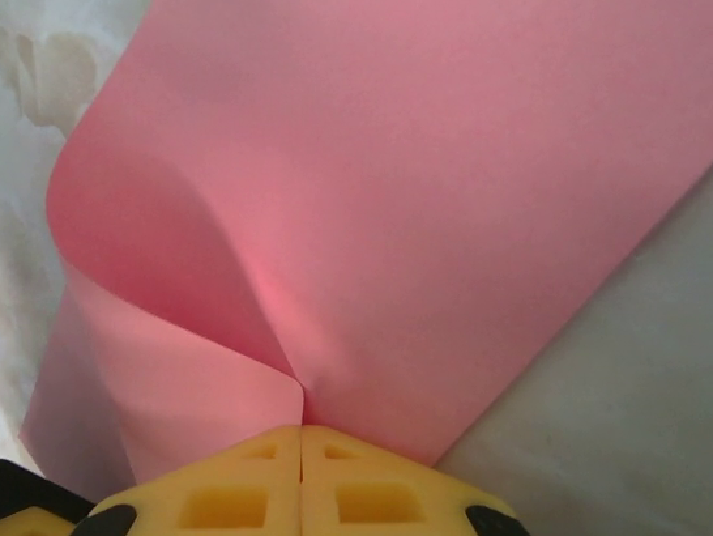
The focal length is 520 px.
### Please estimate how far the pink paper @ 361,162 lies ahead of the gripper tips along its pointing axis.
0.007 m.

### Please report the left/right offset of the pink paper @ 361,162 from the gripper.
0.008 m to the right.

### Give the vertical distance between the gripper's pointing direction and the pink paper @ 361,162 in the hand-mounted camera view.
0.051 m up.

